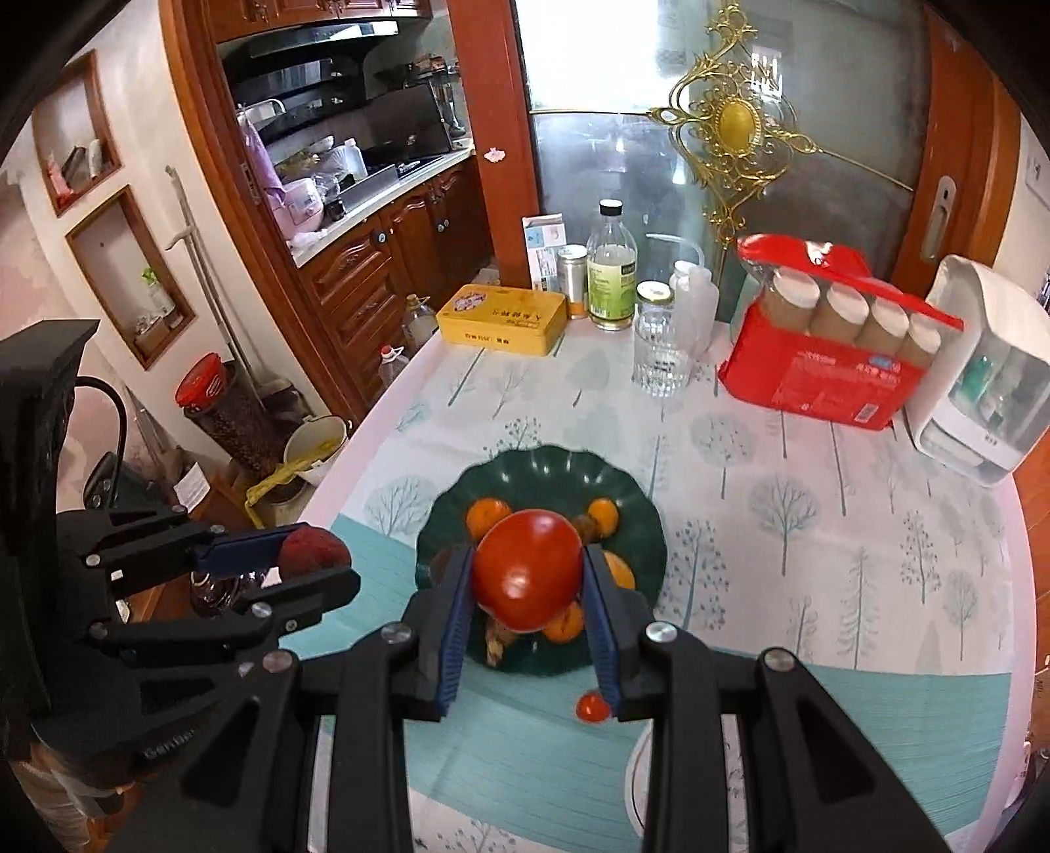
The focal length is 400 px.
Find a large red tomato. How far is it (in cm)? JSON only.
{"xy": [530, 558], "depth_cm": 10.8}
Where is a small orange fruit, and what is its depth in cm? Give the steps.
Position in the image: (486, 510)
Opposite edges: (468, 529), (501, 500)
Apparent size = √((501 − 468)² + (529 − 500)²) = 44 px
Real size ≈ 4.3 cm
Distance from the camera = focal length × real size ÷ apparent size = 400 × 4.3 ÷ 44 = 39.1 cm
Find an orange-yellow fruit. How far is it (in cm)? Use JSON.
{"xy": [603, 510], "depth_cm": 37.9}
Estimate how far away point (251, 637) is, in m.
0.09
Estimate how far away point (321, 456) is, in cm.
129.3
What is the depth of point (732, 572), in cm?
35.3
